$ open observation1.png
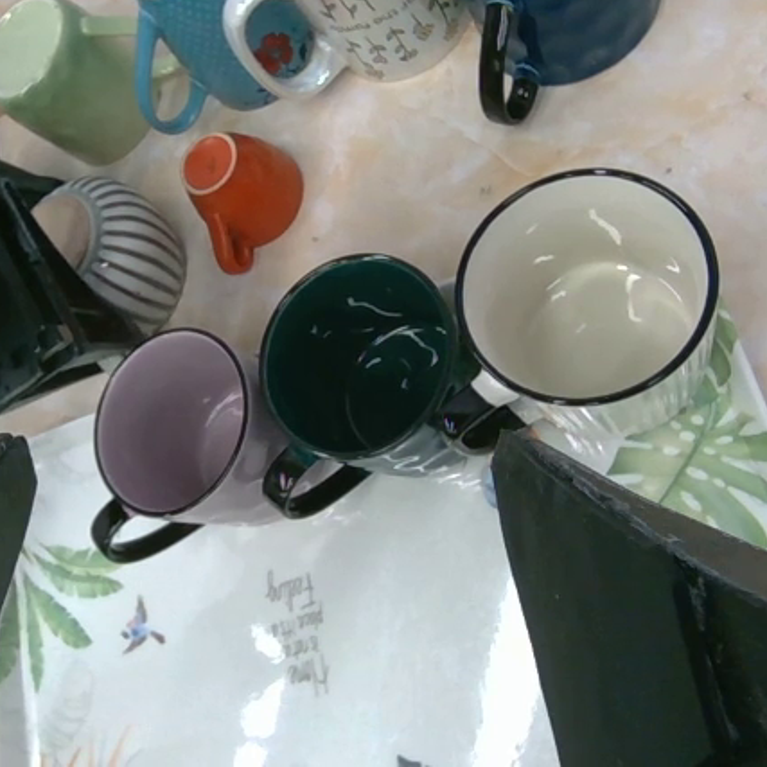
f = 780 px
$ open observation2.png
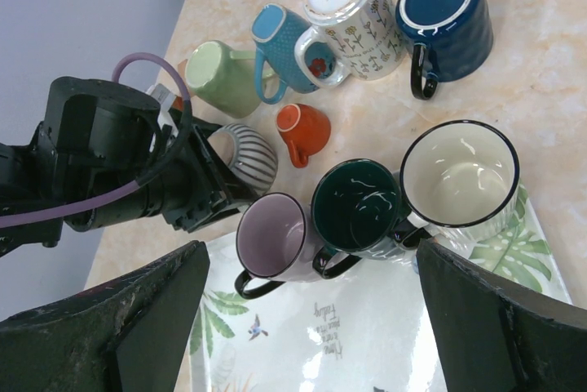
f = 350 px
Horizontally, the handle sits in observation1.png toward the right.
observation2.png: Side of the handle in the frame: right.
